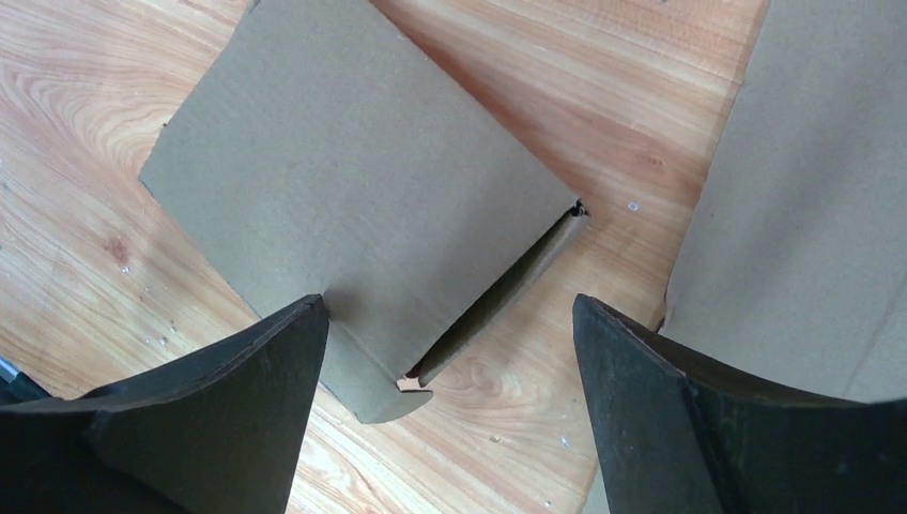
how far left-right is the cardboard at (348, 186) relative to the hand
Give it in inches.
left by 1.0 inches
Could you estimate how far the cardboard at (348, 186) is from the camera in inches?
about 5.8 inches
